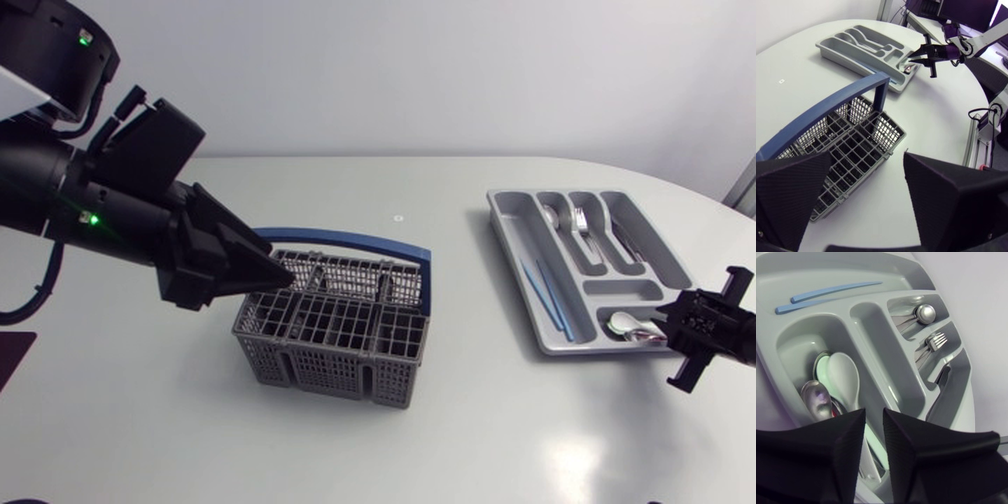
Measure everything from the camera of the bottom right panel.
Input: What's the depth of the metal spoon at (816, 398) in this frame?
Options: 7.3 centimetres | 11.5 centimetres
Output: 11.5 centimetres
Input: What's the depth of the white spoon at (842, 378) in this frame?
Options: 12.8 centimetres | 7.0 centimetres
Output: 12.8 centimetres
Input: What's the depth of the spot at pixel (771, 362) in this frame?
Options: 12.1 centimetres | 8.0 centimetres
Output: 8.0 centimetres
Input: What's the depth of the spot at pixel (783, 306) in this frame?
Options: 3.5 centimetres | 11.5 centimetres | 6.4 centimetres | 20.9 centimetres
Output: 11.5 centimetres
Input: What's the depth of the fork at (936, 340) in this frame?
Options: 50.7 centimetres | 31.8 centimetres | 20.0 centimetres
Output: 31.8 centimetres
